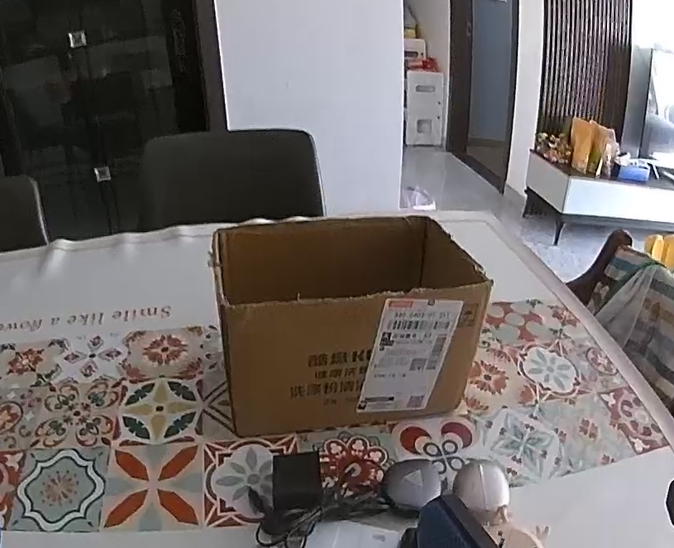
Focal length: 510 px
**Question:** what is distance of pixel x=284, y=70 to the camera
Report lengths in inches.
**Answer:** 60.8 in

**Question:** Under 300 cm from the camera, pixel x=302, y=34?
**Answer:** yes

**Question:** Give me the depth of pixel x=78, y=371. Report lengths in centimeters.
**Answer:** 52.8 cm

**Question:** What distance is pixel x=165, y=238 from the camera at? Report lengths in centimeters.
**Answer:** 82.5 cm

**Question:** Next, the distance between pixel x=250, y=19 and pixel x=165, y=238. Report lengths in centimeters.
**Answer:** 95.8 cm

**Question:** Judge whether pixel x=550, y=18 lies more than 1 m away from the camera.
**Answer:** yes

